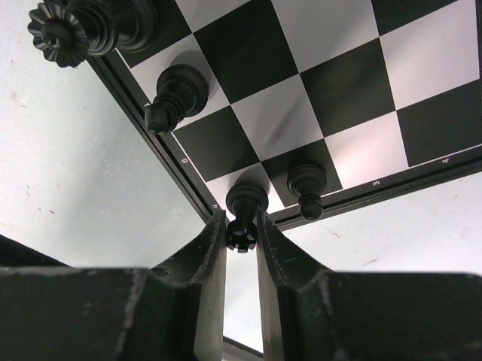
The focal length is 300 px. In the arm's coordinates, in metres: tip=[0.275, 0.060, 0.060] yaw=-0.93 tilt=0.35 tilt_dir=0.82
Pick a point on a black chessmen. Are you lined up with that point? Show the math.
Black chessmen: at (183, 88)
Where the gripper would land: (242, 214)
Gap right in the picture ≈ -0.024 m
Gap up in the picture ≈ 0.062 m
Picture right, in the arm's axes = (cos(yaw), sin(yaw)) = (cos(-0.93), sin(-0.93)) = (0.598, -0.802)
Picture up, in the arm's axes = (-sin(yaw), cos(yaw)) = (0.802, 0.598)
Move = gap right × picture right + gap up × picture up = -0.024 × (0.598, -0.802) + 0.062 × (0.802, 0.598) = (0.035, 0.056) m
New position = tip + move = (0.275, 0.060) + (0.035, 0.056) = (0.310, 0.116) m
Distance to move = √(0.035² + 0.056²) = 0.066 m
Lined up (within 0.02 m)? 0.066 ≥ 0.02, so no
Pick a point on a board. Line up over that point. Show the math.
Board: at (362, 88)
Where the gripper would land: (242, 214)
Gap right in the picture ≈ 0.055 m
Gap up in the picture ≈ 0.059 m
Picture right, in the arm's axes = (cos(yaw), sin(yaw)) = (cos(-0.93), sin(-0.93)) = (0.598, -0.802)
Picture up, in the arm's axes = (-sin(yaw), cos(yaw)) = (0.802, 0.598)
Move = gap right × picture right + gap up × picture up = 0.055 × (0.598, -0.802) + 0.059 × (0.802, 0.598) = (0.080, -0.009) m
New position = tip + move = (0.275, 0.060) + (0.080, -0.009) = (0.355, 0.051) m
Distance to move = √(0.080² + (-0.009)²) = 0.081 m
Lined up before the move (within 0.02 m)? 0.081 ≥ 0.02, so no
